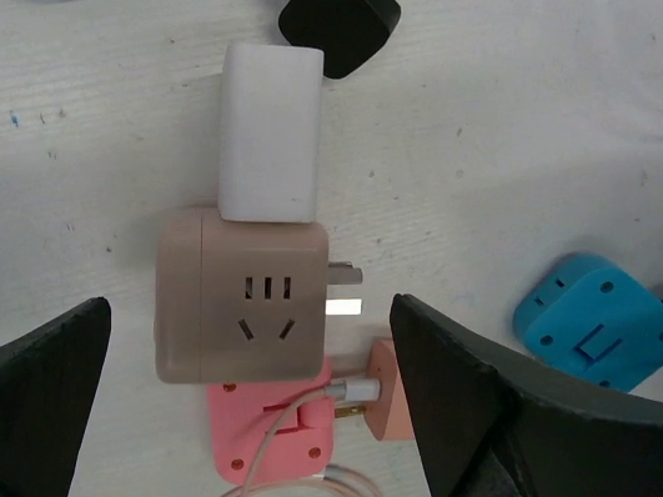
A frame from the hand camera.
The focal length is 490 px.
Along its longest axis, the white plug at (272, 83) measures 0.055 m.
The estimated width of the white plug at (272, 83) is 0.031 m.
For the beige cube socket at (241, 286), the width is 0.056 m.
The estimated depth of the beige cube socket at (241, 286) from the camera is 0.158 m.
